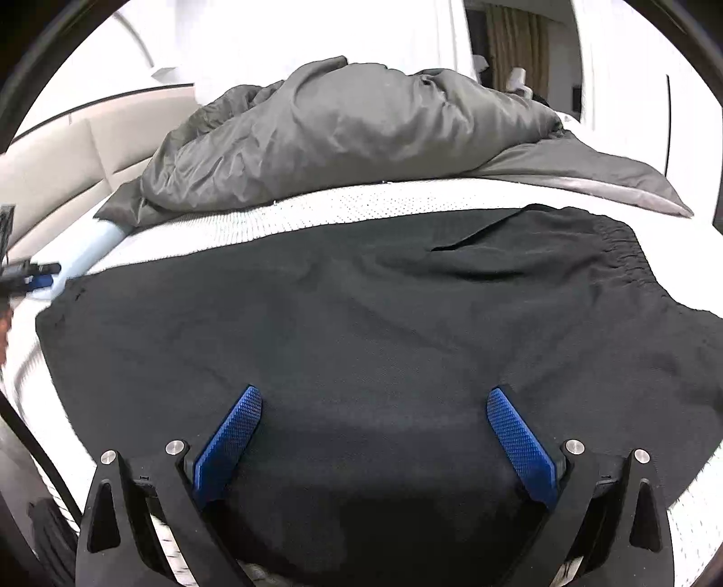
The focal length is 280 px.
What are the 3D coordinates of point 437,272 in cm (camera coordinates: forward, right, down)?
(19.9, 4.9, -2.7)

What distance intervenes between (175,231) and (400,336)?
2.147 feet

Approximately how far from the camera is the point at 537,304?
0.156m

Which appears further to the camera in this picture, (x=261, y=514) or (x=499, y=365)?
(x=499, y=365)

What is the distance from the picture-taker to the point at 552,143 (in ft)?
1.527

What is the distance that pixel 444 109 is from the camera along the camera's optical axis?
1.374ft

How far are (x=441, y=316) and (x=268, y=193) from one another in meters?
0.499

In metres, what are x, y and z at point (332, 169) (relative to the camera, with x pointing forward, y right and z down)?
(0.484, -0.074, -0.268)

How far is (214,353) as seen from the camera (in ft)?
0.541

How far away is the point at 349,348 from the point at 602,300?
171 millimetres

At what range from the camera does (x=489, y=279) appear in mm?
185

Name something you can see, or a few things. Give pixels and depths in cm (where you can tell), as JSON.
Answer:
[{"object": "beige headboard", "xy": [54, 154]}, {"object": "crumpled grey duvet", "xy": [352, 131], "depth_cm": 44.2}, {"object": "white mattress", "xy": [316, 212], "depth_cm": 42.0}]

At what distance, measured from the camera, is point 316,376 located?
0.147 metres

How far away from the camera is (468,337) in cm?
15.3

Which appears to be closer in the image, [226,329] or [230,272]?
[226,329]

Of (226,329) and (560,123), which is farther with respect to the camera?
(560,123)

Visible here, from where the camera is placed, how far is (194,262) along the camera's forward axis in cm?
28.2

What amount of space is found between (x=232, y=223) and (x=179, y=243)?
0.403 feet
